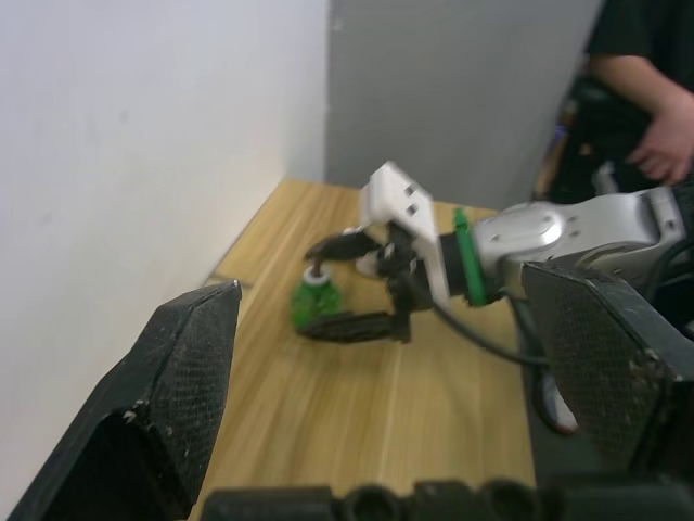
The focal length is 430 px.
What's nearer the camera in this picture, the spot at [162, 436] or the spot at [606, 161]? Use a full sentence.
Answer:
Of the two, the spot at [162, 436] and the spot at [606, 161], the one nearest the camera is the spot at [162, 436].
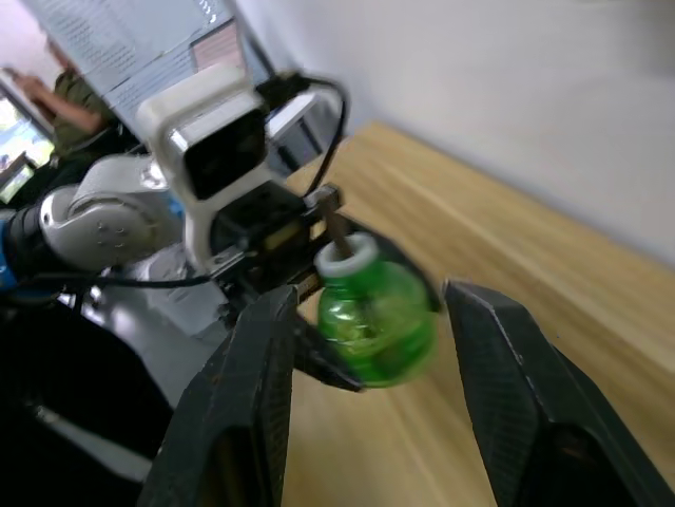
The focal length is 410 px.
What's nearer the camera in this picture, the spot at [580, 400] or the green bottle near [373, 320]? Use a full sentence.
Answer:
Of the two, the spot at [580, 400] and the green bottle near [373, 320], the one nearest the camera is the spot at [580, 400].
